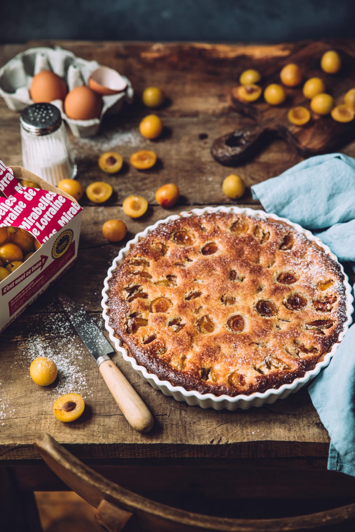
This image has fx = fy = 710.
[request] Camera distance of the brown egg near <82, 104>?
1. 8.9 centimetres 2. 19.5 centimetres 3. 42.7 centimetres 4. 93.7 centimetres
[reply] 4.
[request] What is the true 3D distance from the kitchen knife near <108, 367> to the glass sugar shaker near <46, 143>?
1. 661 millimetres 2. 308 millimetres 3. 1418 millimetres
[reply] 2.
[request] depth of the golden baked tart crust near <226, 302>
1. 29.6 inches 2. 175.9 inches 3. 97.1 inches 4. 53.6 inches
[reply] 1.
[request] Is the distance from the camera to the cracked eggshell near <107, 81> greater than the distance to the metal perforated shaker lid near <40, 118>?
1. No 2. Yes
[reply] 2.
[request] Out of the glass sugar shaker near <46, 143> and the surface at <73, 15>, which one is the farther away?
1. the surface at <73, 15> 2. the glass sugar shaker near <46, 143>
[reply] 1.
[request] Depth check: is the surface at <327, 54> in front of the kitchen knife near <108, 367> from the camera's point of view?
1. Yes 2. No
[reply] 2.
